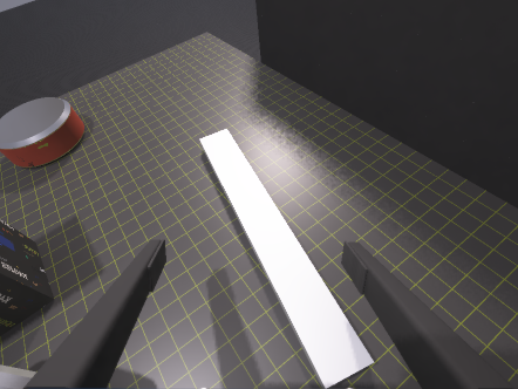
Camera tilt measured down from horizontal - 52°
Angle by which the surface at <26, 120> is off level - 0°
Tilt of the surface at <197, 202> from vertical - 90°
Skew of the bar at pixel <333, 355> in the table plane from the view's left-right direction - 65°
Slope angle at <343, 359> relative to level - 0°
